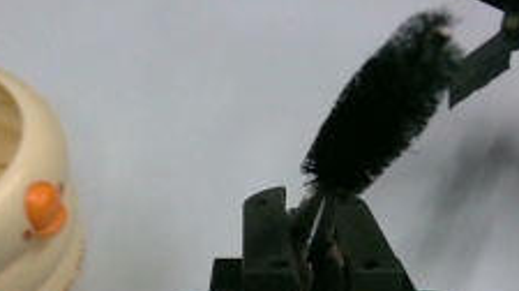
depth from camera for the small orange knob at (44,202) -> approximately 0.18 m
